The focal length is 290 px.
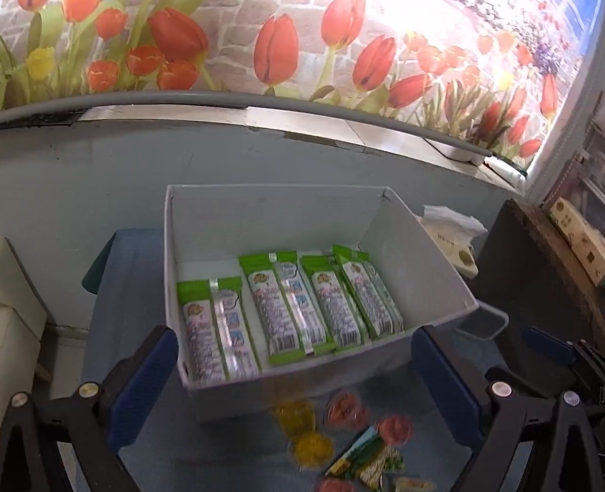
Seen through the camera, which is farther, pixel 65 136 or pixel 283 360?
pixel 65 136

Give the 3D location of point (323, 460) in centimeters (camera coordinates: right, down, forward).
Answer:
(2.1, 20.7, 22.2)

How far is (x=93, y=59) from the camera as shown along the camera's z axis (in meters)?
0.23

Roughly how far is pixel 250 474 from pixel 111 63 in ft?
1.58

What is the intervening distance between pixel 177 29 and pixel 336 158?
31.9 centimetres

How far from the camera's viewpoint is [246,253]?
375 millimetres

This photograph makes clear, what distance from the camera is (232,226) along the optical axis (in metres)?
0.34

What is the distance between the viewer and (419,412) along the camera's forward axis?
0.28 metres

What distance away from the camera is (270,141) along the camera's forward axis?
1.387ft

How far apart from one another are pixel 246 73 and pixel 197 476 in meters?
0.45

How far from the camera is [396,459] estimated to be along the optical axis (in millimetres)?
213

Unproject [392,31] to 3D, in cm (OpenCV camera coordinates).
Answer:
(13.1, -30.5, 31.4)

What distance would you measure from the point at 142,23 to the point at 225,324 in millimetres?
372

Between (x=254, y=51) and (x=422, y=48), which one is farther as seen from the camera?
(x=422, y=48)

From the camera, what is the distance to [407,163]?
0.50 metres

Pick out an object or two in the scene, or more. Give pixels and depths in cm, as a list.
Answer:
- blue cloth [133,291]: 30.0 cm
- white box [424,263]: 33.3 cm
- green snack packets [297,300]: 33.5 cm

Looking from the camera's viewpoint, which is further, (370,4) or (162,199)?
(162,199)

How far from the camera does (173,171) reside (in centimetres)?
42.0
